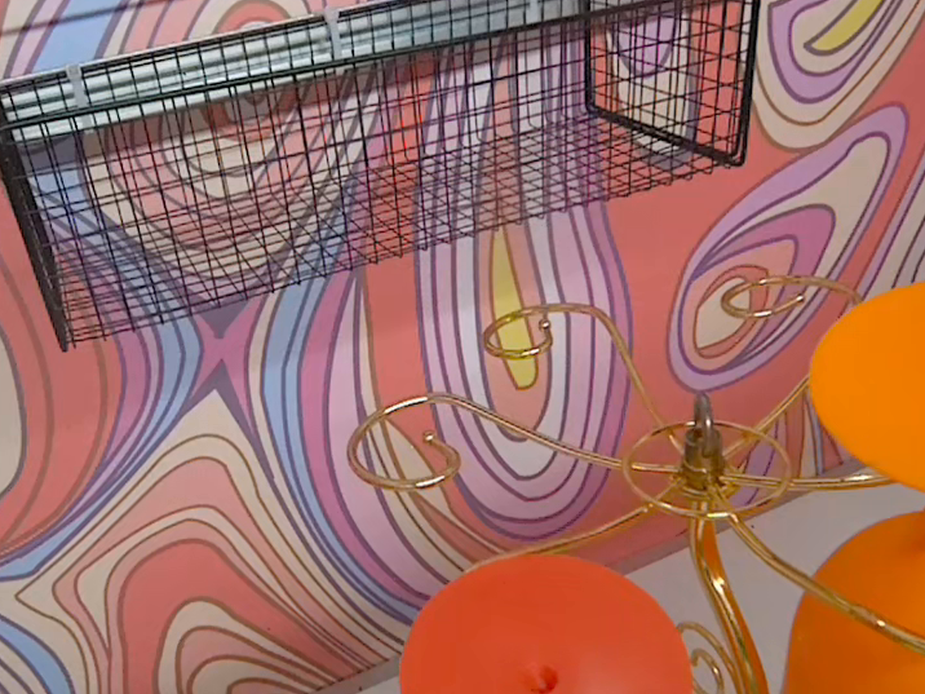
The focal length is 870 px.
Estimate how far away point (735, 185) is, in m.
0.71
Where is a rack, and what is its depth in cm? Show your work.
Position in the image: (257, 158)
Edge pixels: (362, 4), (416, 250)
Span in the image = sqrt((416 - 362)^2 + (250 - 4)^2) = 252 px
Physical span ≈ 16.7 cm
Depth = focal length * physical span / span in the image = 870 * 16.7 / 252 = 57.7 cm
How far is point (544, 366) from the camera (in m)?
0.71
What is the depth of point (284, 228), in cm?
58.6
